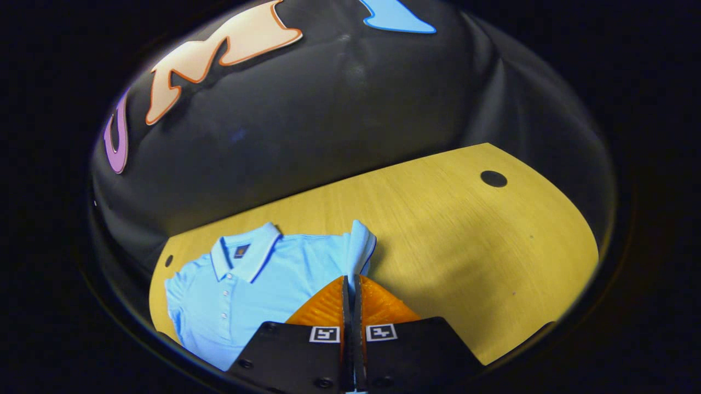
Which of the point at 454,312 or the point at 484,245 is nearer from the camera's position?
the point at 454,312

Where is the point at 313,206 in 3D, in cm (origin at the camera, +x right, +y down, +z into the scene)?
(-6.8, 1.0, 31.5)

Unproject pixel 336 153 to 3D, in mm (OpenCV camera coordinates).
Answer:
(-27, -102, 315)

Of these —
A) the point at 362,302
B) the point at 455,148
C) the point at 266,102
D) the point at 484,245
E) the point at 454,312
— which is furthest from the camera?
the point at 455,148

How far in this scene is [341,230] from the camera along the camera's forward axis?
253mm

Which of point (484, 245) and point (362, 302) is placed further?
point (484, 245)

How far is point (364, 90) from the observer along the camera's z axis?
23.8 cm

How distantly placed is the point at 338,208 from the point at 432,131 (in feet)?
0.891

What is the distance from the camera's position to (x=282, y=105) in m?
0.227

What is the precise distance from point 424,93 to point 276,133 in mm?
288

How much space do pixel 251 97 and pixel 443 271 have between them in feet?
1.282

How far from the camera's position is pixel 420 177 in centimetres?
30.4

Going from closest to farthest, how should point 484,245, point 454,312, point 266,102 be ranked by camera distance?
1. point 454,312
2. point 484,245
3. point 266,102

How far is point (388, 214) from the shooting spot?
0.256 m

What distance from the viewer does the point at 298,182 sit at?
0.341 meters

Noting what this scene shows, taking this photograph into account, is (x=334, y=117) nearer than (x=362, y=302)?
No

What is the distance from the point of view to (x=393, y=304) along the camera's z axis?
0.087m

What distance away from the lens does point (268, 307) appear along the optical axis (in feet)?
0.539

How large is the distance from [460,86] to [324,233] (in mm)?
449

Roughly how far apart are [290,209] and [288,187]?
0.054m

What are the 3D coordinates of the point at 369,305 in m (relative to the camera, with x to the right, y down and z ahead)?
(0.012, 0.072, 0.088)

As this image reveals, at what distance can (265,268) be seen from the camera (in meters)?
0.219

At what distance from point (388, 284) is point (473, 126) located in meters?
0.457
